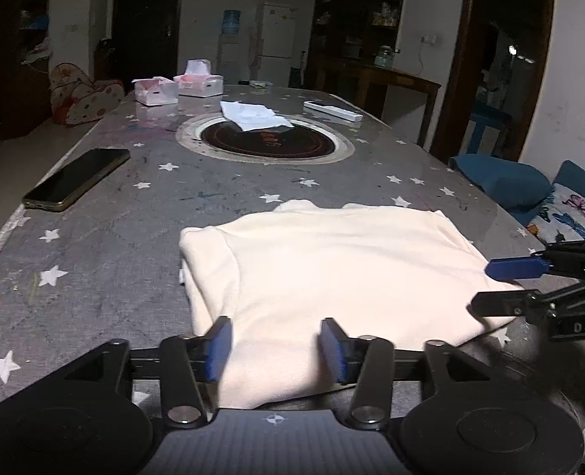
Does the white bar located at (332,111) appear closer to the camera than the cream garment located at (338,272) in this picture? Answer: Nope
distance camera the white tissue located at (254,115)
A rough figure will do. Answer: 63 cm
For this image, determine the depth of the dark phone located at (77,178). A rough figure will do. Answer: 31 cm
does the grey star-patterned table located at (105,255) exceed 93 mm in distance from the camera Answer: Yep
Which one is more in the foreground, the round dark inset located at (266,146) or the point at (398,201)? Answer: The point at (398,201)
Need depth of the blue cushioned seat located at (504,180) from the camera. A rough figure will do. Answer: 112 cm
